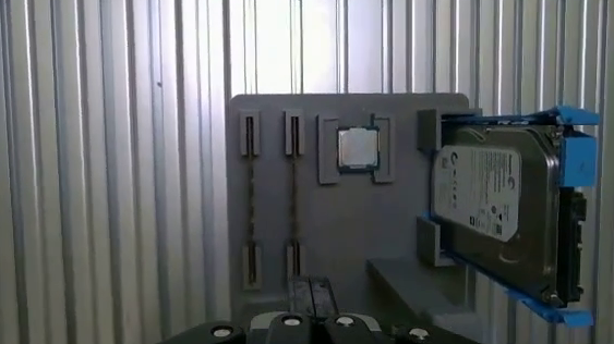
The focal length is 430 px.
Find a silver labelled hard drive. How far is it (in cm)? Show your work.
Location: (496, 206)
Endpoints: (494, 278), (496, 126)
Size in pixels = sqrt((496 - 494)^2 + (278 - 126)^2) = 152 px
Actual size: about 10.0 cm
Distance from the camera = focal length * actual size / size in pixels = 430 * 10.0 / 152 = 28.3 cm
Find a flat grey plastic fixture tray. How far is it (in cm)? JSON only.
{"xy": [365, 234], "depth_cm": 37.3}
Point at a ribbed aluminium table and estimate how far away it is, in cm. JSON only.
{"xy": [92, 161], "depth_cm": 36.1}
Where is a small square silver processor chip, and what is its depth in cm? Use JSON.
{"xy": [358, 149], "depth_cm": 35.6}
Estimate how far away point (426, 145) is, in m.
0.350
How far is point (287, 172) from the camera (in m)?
0.363
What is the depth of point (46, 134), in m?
0.356
